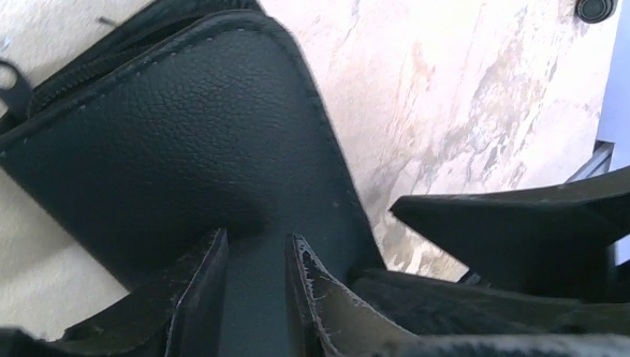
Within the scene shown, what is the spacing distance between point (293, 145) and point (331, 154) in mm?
18

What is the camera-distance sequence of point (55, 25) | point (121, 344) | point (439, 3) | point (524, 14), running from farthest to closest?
point (524, 14), point (439, 3), point (55, 25), point (121, 344)

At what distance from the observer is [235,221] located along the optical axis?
15.7 cm

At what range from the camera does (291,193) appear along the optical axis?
16.5 cm

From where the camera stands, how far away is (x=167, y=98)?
12.5 cm

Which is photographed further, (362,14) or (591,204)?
(362,14)

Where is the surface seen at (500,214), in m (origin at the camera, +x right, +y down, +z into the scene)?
(0.079, 0.016, 0.205)

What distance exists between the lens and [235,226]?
158 millimetres

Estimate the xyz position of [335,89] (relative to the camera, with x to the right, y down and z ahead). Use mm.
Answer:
(9, -43, 221)

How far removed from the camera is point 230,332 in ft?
0.587

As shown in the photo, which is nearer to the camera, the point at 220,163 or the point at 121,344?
the point at 121,344

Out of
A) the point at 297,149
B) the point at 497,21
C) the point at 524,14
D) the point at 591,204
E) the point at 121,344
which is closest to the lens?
the point at 121,344

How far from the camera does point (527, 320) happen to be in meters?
0.154

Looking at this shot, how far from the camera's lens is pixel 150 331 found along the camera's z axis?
0.070 meters

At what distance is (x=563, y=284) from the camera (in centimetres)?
21.0

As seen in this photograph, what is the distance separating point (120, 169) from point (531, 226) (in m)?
0.166

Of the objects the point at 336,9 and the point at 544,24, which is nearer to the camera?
the point at 336,9

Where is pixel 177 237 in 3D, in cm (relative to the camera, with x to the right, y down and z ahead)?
(-4.4, 1.9, 14.5)

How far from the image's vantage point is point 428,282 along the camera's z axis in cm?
17.8

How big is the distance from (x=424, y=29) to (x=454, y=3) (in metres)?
0.032

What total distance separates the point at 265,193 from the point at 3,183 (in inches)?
3.17

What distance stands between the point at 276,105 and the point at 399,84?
128mm

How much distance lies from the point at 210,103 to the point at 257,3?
5.9 centimetres
